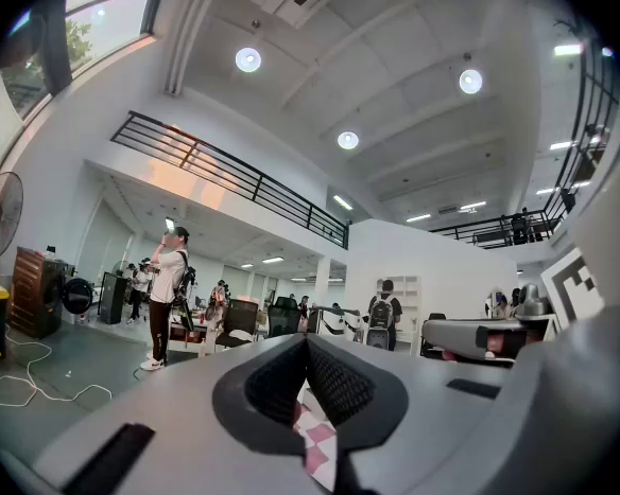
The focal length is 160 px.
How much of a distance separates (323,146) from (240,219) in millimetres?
3777

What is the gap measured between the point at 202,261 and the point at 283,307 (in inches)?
220.02

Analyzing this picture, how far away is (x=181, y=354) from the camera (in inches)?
64.46

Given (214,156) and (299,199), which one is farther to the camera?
(299,199)

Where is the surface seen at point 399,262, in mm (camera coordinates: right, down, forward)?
(2040, 324, 3388)

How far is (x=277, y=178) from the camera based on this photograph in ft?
12.326

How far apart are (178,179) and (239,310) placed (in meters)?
2.375

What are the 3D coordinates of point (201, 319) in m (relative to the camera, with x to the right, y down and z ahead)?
(-1.699, 1.123, 2.065)

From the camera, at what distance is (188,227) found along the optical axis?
3824mm

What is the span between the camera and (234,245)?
4684mm

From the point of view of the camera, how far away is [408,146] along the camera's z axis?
4.317 m

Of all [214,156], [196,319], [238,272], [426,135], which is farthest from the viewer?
[238,272]

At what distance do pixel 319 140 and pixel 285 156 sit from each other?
1.456 metres

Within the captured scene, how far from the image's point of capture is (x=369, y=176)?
584.0 cm

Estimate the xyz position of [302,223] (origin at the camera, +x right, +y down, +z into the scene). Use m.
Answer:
(-0.199, -0.620, 4.030)

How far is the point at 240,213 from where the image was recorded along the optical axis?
276.6 centimetres

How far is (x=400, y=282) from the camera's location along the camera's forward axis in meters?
3.176

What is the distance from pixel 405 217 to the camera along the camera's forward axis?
733.6 centimetres

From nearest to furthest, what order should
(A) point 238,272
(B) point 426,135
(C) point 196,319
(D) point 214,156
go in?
(C) point 196,319
(D) point 214,156
(B) point 426,135
(A) point 238,272

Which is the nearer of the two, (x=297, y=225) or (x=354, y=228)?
(x=297, y=225)

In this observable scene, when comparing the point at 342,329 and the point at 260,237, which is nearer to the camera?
the point at 342,329

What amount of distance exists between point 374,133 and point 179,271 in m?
5.828

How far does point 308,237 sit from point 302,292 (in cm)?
452.4
